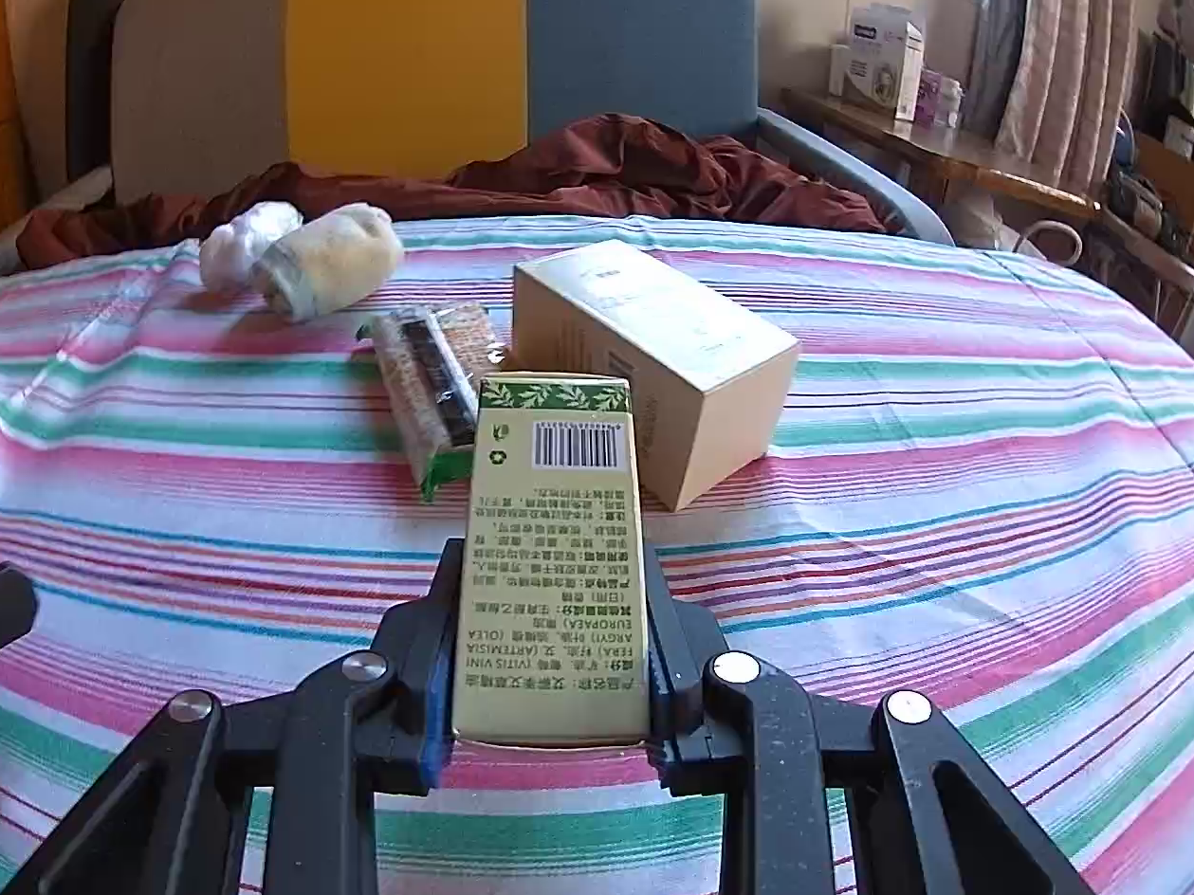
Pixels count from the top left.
Question: The beige box at x=663, y=356 and the flat biscuit pack at x=431, y=394: distance? Use cm. A rough figure will do. Answer in JSON.
Answer: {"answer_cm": 8}

Question: Could you figure out which of the slim green carton at x=554, y=556 and the striped bedsheet at x=976, y=499 is farther away? Answer in JSON.
Answer: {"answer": "striped bedsheet"}

Question: Looking at the picture, what's the actual width of the slim green carton at x=554, y=556? Use cm. A rough figure will do. Answer in JSON.
Answer: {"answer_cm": 3}

Question: The flat biscuit pack at x=431, y=394 and the beige box at x=663, y=356: which is further from the camera? Answer in JSON.
Answer: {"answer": "flat biscuit pack"}

